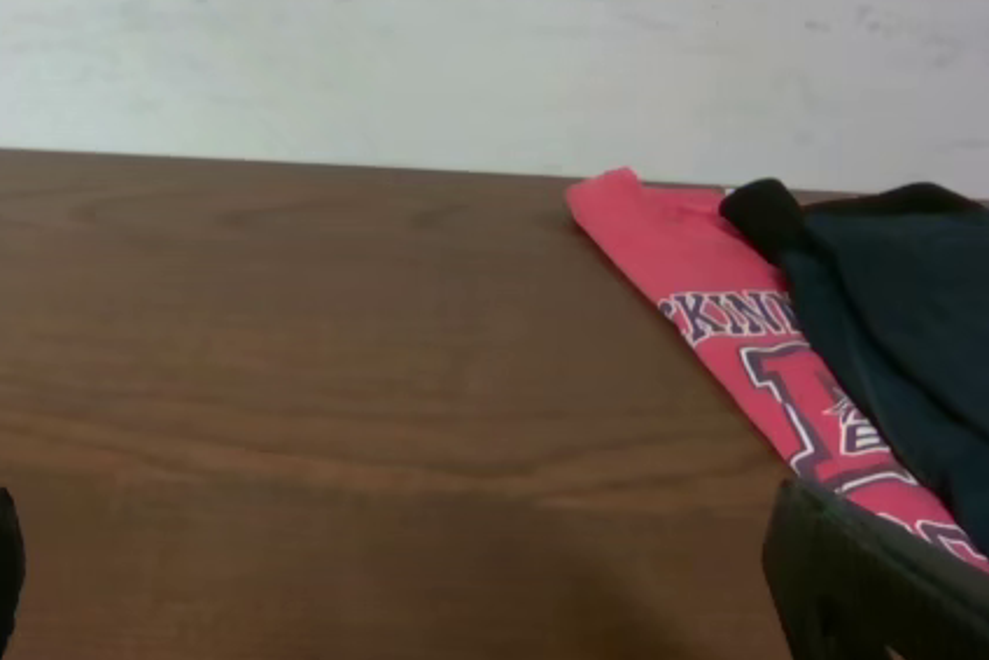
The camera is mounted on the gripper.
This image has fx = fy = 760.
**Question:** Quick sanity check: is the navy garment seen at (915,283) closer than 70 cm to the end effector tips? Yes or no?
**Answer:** yes

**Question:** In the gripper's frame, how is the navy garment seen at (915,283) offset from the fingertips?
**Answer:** 29.6 cm right / 11.2 cm down / 31.3 cm forward

